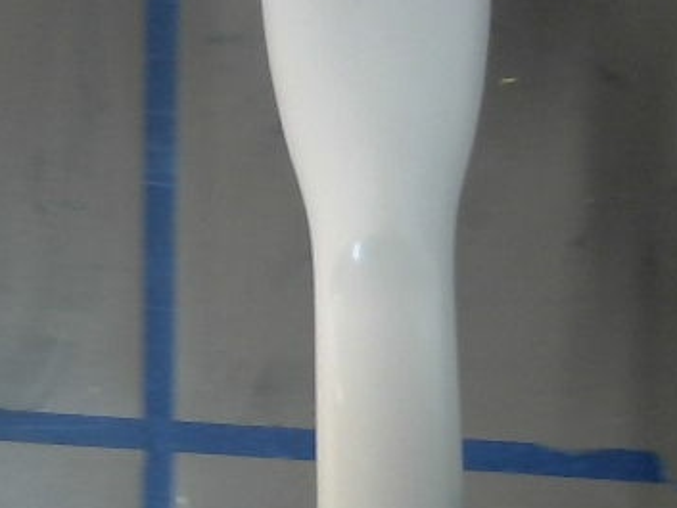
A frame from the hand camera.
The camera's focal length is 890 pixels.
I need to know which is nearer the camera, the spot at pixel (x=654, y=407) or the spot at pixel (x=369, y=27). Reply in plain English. It's the spot at pixel (x=369, y=27).
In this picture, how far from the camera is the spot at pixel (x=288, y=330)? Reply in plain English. It's roughly 0.266 m from the lens.
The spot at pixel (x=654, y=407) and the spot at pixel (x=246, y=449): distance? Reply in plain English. roughly 0.123 m
